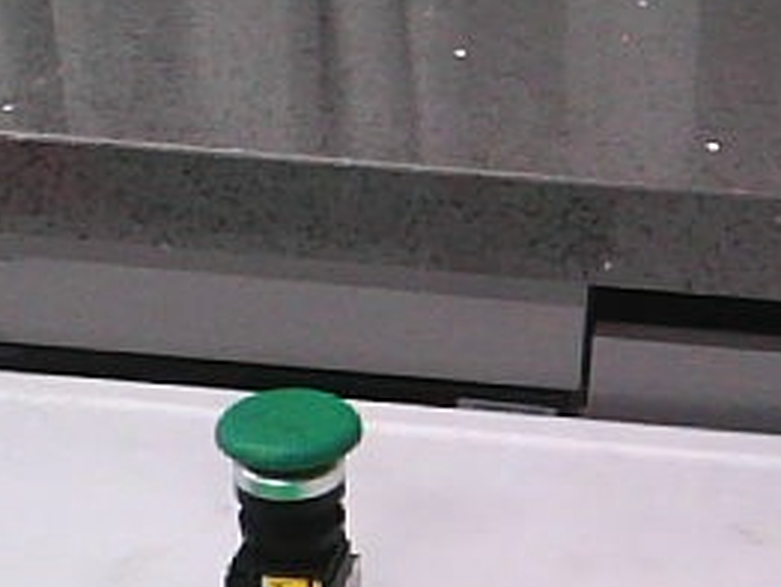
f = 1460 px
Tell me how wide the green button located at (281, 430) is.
3.6 cm.
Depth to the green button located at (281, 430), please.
38.2 cm.
